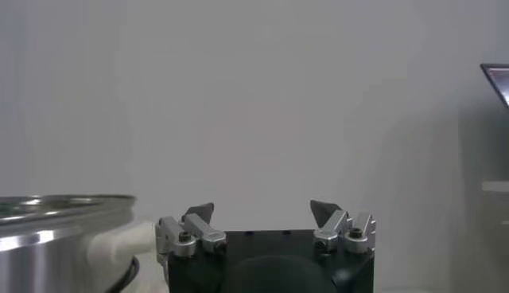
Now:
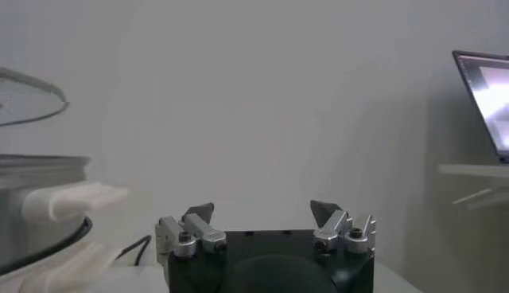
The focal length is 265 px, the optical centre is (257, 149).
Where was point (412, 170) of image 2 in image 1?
[450, 191]
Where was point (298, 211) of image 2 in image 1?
hidden
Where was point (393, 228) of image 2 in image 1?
[435, 254]
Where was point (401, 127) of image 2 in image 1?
[433, 147]
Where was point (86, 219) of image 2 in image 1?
[133, 258]
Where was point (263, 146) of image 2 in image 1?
[293, 173]
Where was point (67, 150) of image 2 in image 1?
[104, 185]
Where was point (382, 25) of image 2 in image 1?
[404, 46]
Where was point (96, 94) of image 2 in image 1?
[131, 131]
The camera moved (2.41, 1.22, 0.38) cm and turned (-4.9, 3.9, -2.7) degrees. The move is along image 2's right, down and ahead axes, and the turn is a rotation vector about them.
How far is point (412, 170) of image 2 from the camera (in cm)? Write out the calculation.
Same point in image 1: (450, 191)
Lens distortion: small
With the camera's turn undone = (450, 191) rotated by (4.9, -3.9, 2.7) degrees = (420, 175)
Disparity in x = 420 - 412 = 8 px, too small to triangulate
Depth by eye ≈ 63.9 cm
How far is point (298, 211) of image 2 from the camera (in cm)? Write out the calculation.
Same point in image 1: hidden, so can't triangulate
Depth by eye ≈ 59.9 cm
